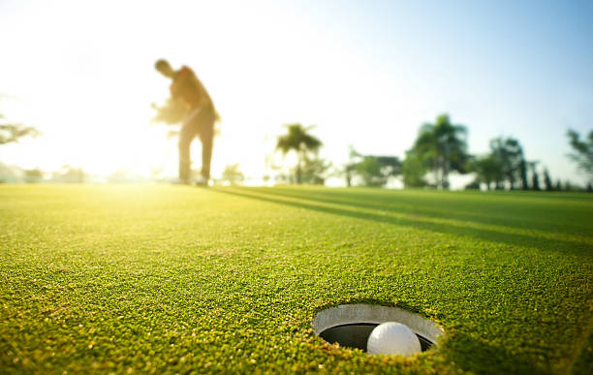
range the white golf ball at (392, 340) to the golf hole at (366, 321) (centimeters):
3
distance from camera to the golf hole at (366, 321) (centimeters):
28
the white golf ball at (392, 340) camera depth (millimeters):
255
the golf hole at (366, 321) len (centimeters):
11
